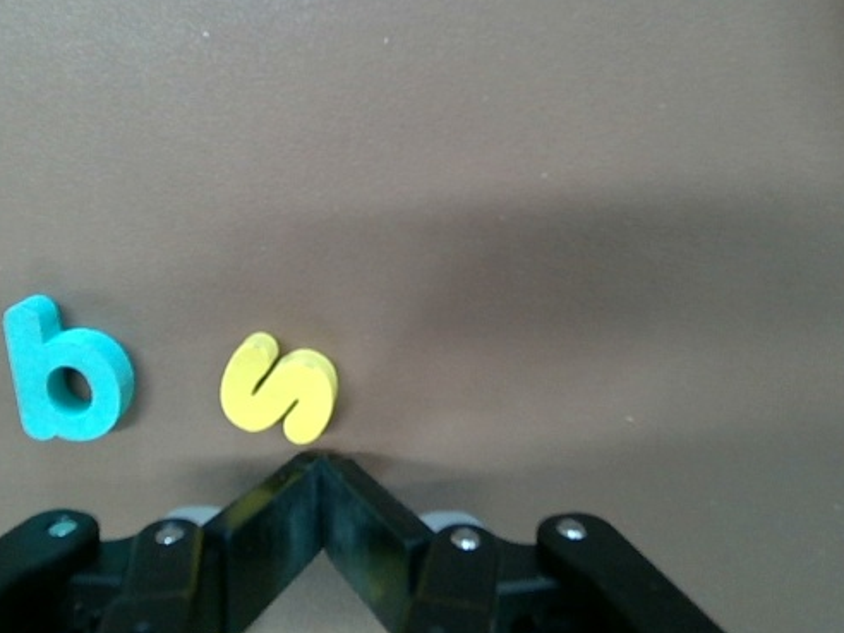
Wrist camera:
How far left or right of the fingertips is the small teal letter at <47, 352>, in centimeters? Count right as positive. -6.2
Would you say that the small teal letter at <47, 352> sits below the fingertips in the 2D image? no
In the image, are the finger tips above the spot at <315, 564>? yes
